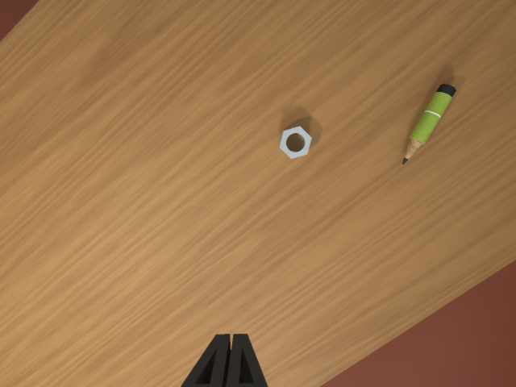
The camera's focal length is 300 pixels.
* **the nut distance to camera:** 335 mm
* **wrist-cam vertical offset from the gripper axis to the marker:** Up by 74 mm
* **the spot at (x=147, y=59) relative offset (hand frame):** Left by 114 mm, then up by 137 mm, then forward by 273 mm
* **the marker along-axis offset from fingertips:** 257 mm
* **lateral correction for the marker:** Right
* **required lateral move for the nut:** Right
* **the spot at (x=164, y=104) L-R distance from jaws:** Left by 99 mm
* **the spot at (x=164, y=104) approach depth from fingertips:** 272 mm
